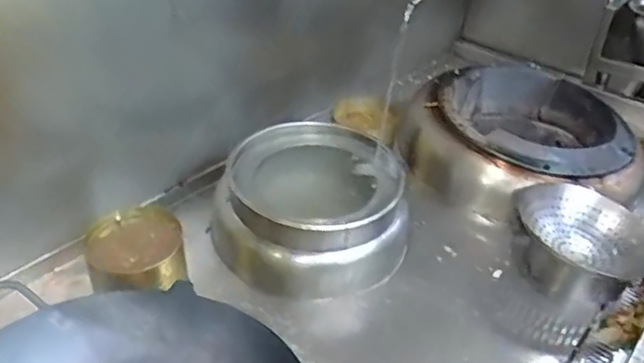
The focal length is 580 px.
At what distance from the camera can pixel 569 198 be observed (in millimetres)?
1178

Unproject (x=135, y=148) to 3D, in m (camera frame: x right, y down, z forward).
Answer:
(-0.379, -0.067, 1.177)

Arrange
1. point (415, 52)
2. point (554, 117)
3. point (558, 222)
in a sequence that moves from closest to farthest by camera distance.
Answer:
point (558, 222) < point (554, 117) < point (415, 52)

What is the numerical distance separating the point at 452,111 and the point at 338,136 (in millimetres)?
375

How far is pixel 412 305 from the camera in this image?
3.491 feet

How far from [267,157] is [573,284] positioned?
2.057 ft

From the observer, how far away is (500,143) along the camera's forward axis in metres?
1.263

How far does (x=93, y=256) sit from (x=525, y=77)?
1.143m

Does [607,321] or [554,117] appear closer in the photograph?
[607,321]

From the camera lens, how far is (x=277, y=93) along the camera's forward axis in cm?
152.7

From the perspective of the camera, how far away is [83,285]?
1.068 metres

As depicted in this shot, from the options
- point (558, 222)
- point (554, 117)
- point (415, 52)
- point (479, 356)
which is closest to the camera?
point (479, 356)

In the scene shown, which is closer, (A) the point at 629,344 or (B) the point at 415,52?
(A) the point at 629,344

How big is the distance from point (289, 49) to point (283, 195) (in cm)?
48.6

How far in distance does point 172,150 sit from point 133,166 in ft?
0.299

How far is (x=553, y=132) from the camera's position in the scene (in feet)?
5.344

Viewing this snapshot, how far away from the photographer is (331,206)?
108.6cm

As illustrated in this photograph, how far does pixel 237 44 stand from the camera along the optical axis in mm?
1404

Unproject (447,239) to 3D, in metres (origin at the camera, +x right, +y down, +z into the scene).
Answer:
(0.262, 0.121, 1.209)

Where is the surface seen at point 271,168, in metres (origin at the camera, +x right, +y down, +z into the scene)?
(-0.098, -0.024, 1.121)

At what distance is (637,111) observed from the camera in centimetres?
156.6

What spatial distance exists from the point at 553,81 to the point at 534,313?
701 millimetres

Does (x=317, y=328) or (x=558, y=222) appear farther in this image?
(x=558, y=222)
